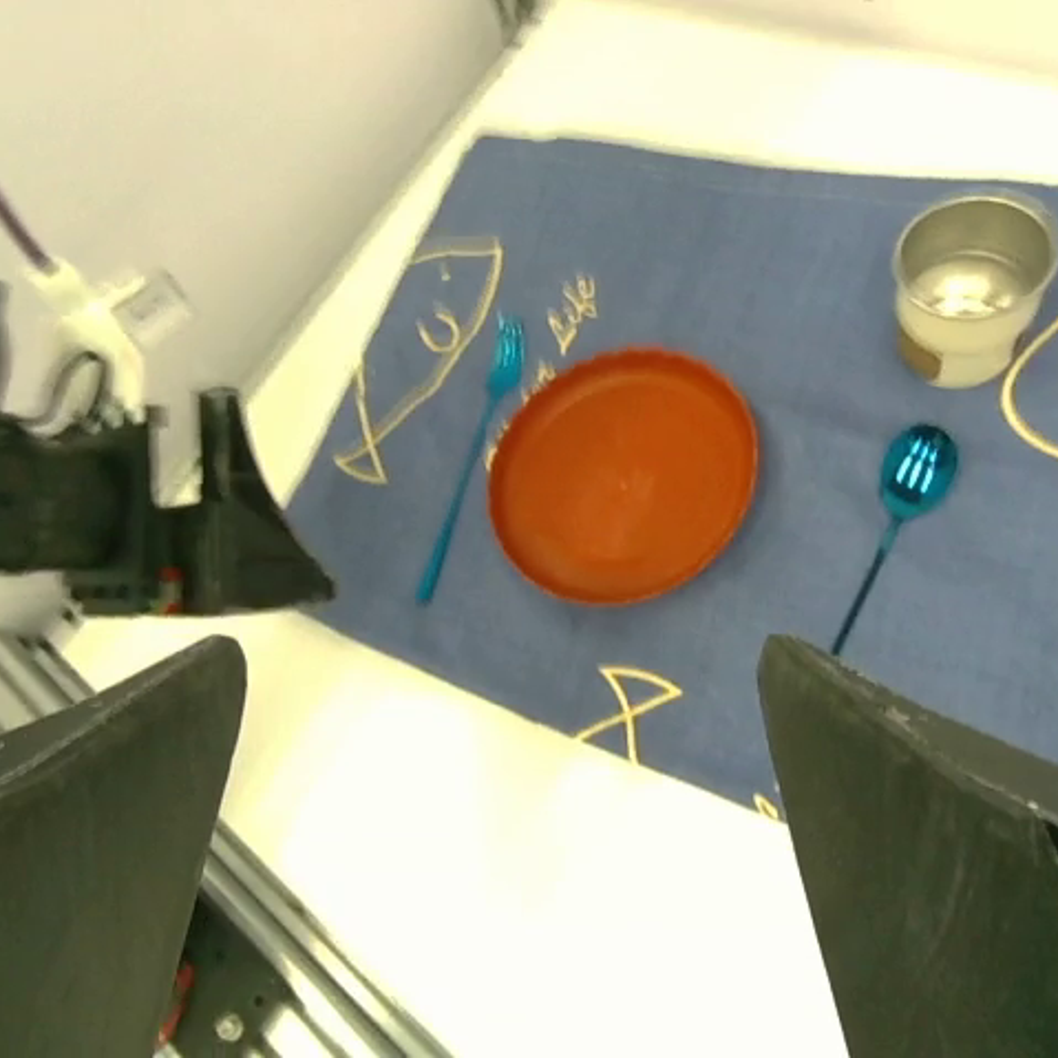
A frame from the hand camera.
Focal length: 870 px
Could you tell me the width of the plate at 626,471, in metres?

Maybe 0.175 m.

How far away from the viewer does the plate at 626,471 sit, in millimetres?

It's roughly 554 mm from the lens.

